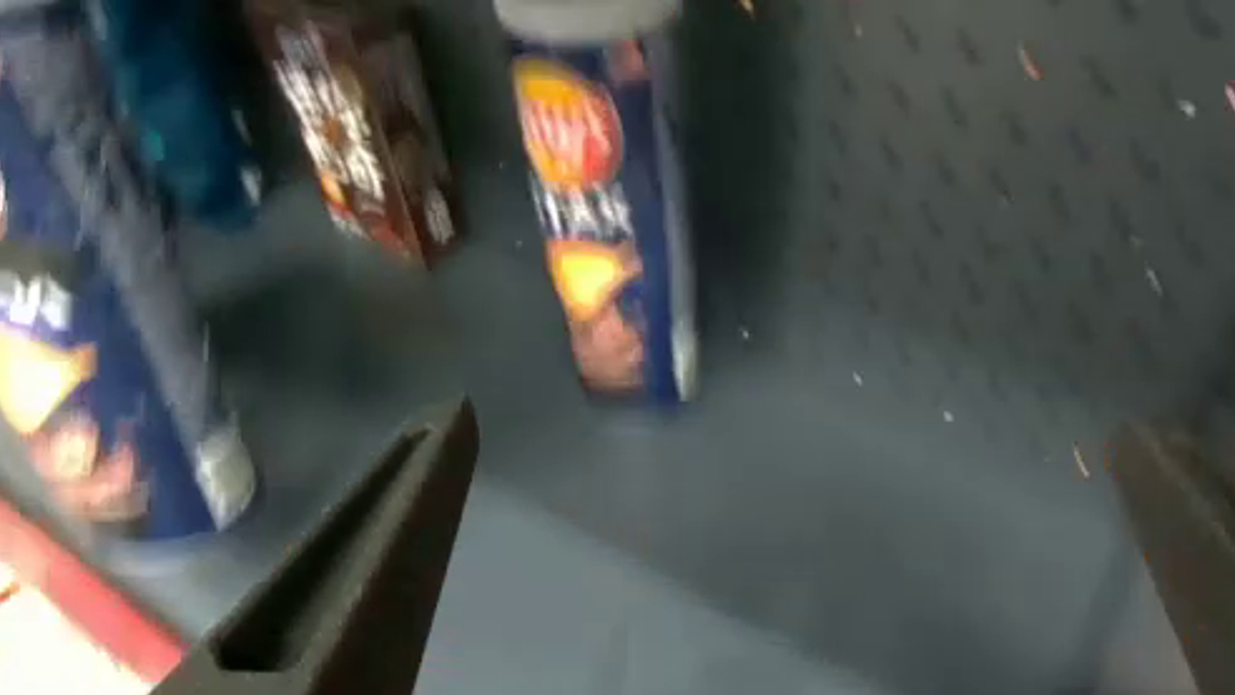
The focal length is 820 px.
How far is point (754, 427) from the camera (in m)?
0.44
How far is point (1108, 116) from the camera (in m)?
0.31
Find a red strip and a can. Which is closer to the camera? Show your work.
Red strip: at (126, 631), depth ≈ 34.5 cm
Can: at (596, 51), depth ≈ 30.9 cm
Compare the depths: 30.9 < 34.5
Closer to the camera: can
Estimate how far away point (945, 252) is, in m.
0.38
